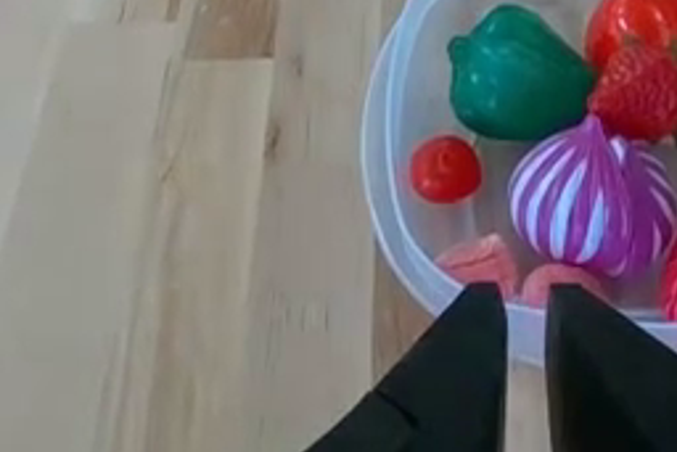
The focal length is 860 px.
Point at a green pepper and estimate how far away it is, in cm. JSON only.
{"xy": [522, 80], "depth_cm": 30.7}
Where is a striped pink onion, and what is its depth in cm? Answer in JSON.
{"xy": [593, 207], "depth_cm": 28.0}
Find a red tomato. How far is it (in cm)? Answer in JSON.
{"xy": [445, 173], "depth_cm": 31.7}
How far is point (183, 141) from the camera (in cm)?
34.0
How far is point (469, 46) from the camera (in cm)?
31.9
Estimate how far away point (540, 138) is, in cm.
32.0
